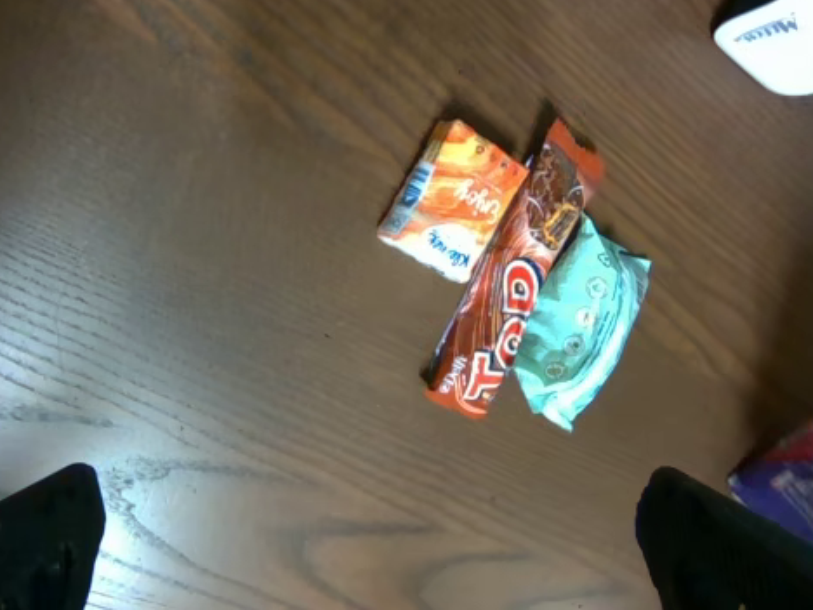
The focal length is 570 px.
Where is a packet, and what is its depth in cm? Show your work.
Position in the image: (476, 350)
Edge pixels: (450, 407), (578, 144)
Size in the image = sqrt((578 - 450)^2 + (407 - 144)^2) = 292 px
Physical size ≈ 16.9 cm
Depth = focal length * physical size / size in the image = 570 * 16.9 / 292 = 33.0 cm
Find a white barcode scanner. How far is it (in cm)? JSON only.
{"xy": [812, 35], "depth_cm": 31.3}
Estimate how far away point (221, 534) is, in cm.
33.4
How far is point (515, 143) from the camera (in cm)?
33.0
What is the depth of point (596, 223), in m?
0.36
